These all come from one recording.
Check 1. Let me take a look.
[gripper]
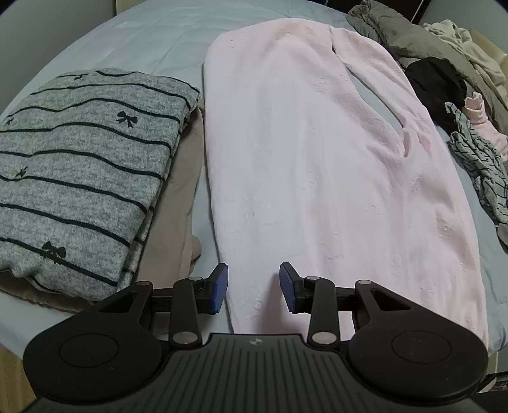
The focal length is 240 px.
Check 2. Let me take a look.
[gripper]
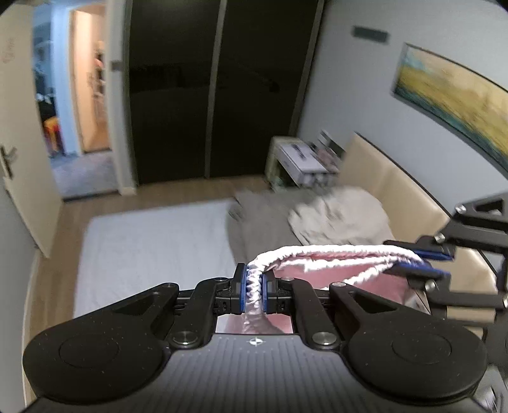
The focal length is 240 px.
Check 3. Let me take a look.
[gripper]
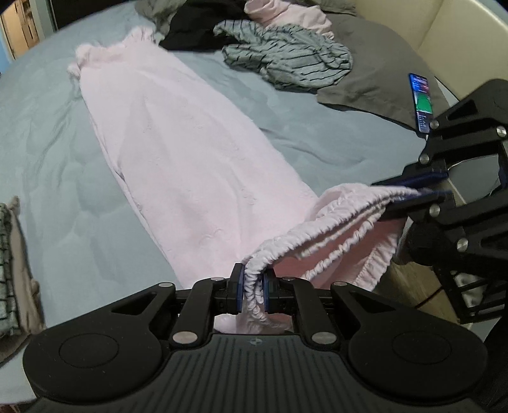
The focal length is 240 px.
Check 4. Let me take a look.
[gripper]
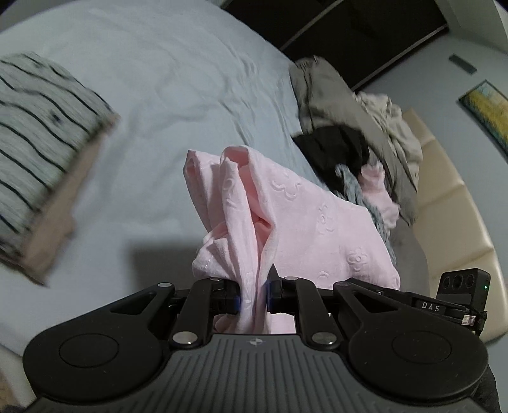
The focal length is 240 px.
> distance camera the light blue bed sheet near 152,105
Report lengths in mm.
About 356mm.
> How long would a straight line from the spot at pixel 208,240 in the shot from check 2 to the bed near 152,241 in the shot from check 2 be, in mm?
About 329mm.
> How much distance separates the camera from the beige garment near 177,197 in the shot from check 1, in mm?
About 193mm.
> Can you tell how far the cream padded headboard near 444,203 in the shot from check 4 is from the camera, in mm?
About 1143mm.
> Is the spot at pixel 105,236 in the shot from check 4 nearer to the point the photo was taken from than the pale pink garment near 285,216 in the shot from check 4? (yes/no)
No.
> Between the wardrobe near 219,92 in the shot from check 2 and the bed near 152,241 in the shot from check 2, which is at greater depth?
The wardrobe.
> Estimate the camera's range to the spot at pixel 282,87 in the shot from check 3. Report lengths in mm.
About 454mm.
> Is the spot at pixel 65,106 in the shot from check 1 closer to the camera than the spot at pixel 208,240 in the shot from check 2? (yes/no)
Yes.
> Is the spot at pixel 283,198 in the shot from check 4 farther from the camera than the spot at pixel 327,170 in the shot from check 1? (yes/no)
No.
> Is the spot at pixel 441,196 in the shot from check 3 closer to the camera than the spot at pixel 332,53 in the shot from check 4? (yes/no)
Yes.
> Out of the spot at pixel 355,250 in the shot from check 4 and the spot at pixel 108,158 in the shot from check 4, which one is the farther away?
The spot at pixel 108,158 in the shot from check 4.
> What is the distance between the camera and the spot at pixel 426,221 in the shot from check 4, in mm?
About 1205mm.
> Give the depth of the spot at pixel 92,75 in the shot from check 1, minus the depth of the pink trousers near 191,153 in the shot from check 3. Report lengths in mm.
-164mm.
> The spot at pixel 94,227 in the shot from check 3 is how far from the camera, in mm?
About 279mm.
